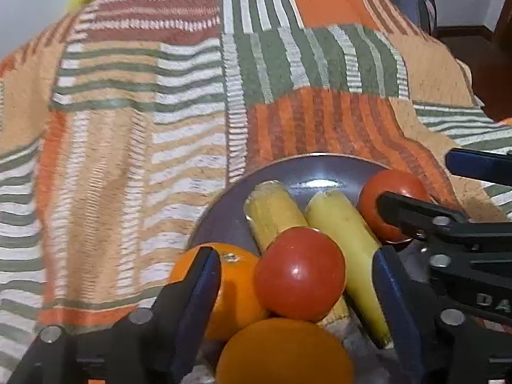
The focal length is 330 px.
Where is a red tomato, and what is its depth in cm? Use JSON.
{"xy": [298, 276], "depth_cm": 14.1}
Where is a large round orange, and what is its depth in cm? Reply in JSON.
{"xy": [284, 374], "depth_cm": 11.8}
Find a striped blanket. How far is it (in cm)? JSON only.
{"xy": [107, 131], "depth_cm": 26.9}
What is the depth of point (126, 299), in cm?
19.4
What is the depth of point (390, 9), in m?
0.463
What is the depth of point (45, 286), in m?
0.190
